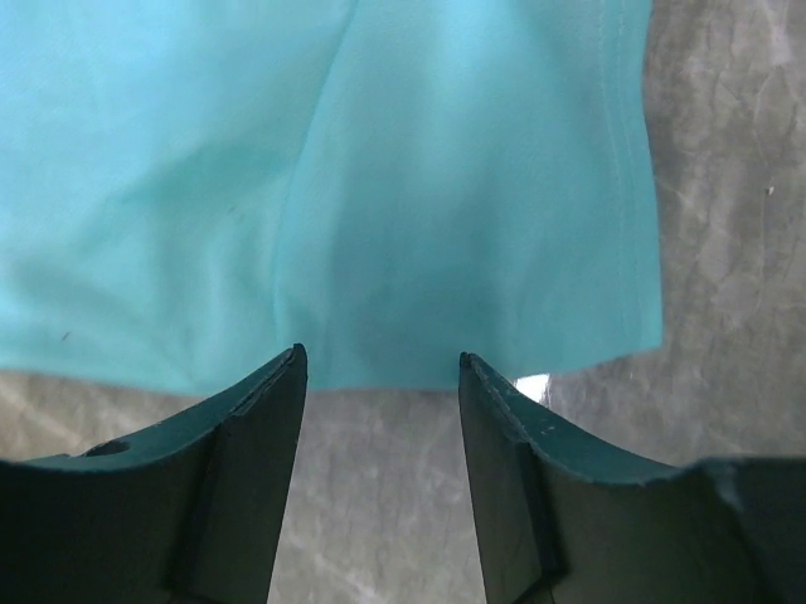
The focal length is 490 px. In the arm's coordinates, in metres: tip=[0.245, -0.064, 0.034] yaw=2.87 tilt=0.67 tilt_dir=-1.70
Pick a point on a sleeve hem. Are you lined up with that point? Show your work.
Sleeve hem: pixel (640, 222)
Spot straight below the gripper: (394, 338)
Error right in the picture ≈ 0.082 m
Error up in the picture ≈ 0.041 m
Picture right, in the arm's axes = (cos(yaw), sin(yaw)) = (cos(2.87), sin(2.87)) = (-0.963, 0.268)
Picture up, in the arm's axes = (-sin(yaw), cos(yaw)) = (-0.268, -0.963)
Move = error right × picture right + error up × picture up = 0.082 × (-0.963, 0.268) + 0.041 × (-0.268, -0.963) = (-0.090, -0.018) m
Target = tip + move = (0.245, -0.064) + (-0.090, -0.018) = (0.155, -0.082) m
Length of the move = √((-0.090)² + (-0.018)²) = 0.092 m
Lined up (within 0.02 m)? 0.092 ≥ 0.02, so no
